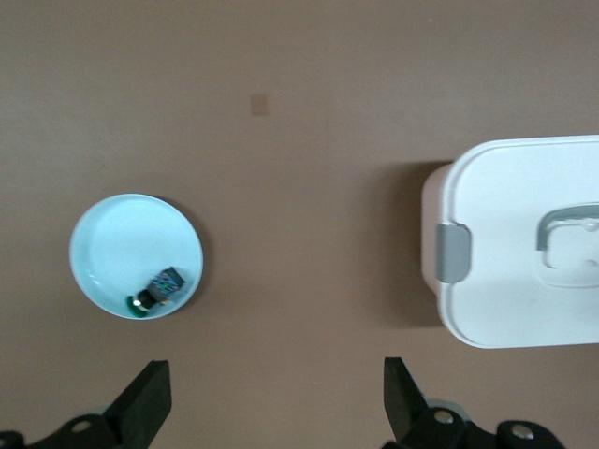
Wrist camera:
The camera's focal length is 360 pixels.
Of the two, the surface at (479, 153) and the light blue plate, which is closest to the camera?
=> The surface at (479, 153)
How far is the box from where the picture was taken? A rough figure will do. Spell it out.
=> Four hundred four millimetres
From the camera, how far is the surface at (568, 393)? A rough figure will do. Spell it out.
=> Five hundred ninety-six millimetres
